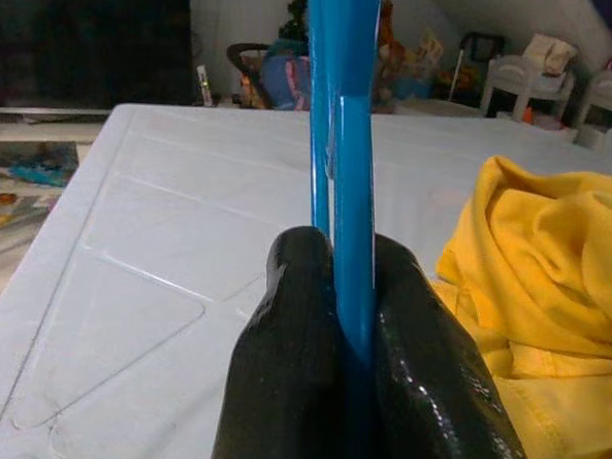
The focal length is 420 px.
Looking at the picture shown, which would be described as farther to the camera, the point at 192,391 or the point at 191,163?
the point at 191,163

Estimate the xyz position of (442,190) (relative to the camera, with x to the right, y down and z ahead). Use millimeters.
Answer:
(156, -45, 477)

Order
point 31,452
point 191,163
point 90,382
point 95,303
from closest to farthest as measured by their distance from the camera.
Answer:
point 31,452, point 90,382, point 95,303, point 191,163

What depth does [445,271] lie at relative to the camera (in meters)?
0.285

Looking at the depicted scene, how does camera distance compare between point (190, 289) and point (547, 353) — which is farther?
point (190, 289)

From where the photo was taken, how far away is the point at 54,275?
0.278m

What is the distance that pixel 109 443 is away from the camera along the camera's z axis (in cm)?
18.2

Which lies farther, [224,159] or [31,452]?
[224,159]

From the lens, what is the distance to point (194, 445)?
0.185 m

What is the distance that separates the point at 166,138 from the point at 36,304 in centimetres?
35.0

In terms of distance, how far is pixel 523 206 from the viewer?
0.230 metres

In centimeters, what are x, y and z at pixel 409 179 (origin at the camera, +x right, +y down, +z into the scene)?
(12.3, -5.9, 49.7)

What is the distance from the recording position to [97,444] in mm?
182

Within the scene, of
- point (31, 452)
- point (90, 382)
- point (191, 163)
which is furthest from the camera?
point (191, 163)

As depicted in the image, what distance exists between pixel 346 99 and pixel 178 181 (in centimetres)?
39.1

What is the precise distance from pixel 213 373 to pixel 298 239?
16.1 centimetres

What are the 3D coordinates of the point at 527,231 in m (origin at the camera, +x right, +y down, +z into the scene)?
(0.119, 0.001, 0.221)

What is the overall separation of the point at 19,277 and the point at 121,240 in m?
0.071

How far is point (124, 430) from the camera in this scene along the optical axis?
0.617 ft

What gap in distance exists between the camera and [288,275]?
73mm

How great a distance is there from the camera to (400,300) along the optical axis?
0.066 m

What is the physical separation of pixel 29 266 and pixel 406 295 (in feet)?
0.976

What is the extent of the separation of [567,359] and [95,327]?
25.3 cm
